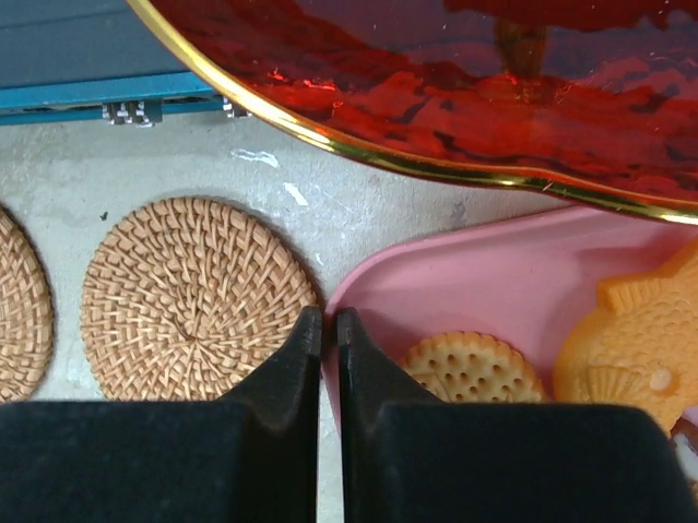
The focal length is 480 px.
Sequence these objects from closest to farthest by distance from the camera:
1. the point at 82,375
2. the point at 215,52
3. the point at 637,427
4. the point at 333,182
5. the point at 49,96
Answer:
1. the point at 637,427
2. the point at 215,52
3. the point at 49,96
4. the point at 333,182
5. the point at 82,375

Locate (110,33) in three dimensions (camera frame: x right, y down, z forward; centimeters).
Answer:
(-6.1, -5.8, 11.9)

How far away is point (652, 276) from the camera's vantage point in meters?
0.127

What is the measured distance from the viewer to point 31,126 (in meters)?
0.179

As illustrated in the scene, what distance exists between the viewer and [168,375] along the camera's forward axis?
0.177 meters

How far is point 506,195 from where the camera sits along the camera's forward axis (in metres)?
0.145

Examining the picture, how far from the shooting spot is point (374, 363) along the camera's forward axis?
97 millimetres

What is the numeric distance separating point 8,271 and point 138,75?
12.1 centimetres

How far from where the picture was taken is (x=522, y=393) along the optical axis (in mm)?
140

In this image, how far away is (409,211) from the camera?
0.152 metres

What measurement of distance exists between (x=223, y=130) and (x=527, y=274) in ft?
0.359

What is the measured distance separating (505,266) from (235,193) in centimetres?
9.2

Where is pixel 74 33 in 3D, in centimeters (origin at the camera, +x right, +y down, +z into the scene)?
(-7.2, -6.0, 12.1)

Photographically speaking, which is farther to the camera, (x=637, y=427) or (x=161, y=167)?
(x=161, y=167)

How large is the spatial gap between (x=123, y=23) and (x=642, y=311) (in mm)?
154

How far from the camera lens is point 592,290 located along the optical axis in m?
0.139

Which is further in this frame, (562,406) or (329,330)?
(329,330)

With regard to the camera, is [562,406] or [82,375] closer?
[562,406]

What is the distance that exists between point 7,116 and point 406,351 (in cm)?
17.2

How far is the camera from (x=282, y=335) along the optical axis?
163 millimetres

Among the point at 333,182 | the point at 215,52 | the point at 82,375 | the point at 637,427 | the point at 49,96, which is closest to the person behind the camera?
the point at 637,427

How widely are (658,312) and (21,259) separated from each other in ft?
0.726

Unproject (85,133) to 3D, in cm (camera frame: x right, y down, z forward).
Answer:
(-9.9, -4.8, 17.4)
